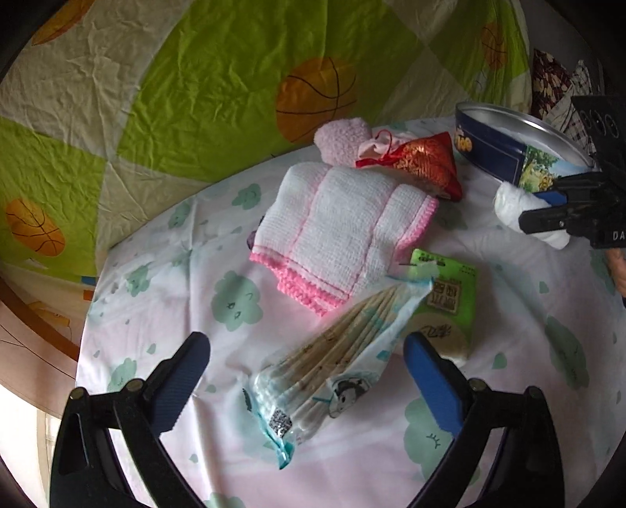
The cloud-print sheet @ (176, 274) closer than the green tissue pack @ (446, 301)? No
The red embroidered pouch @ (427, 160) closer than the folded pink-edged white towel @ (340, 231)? No
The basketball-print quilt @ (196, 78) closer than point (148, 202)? Yes
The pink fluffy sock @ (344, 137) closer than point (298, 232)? No
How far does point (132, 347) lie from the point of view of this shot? Approximately 7.3 inches
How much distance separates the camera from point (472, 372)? Approximately 4.4 inches
